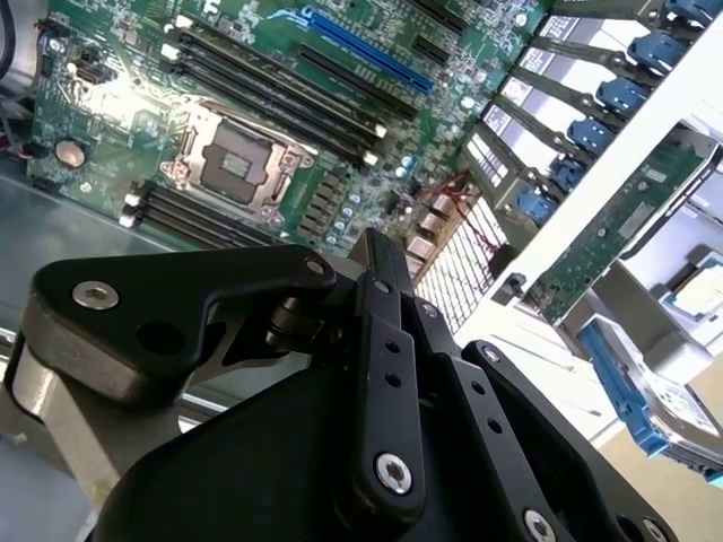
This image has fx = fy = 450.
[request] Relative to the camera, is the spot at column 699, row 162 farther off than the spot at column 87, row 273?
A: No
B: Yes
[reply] B
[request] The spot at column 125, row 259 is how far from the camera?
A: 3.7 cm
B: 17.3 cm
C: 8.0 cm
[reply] C
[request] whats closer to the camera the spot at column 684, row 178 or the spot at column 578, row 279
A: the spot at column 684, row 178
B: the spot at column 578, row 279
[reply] A
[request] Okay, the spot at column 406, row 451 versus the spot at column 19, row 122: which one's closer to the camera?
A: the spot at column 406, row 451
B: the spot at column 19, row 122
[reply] A
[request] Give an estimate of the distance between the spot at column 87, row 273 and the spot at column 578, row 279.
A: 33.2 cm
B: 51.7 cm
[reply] A
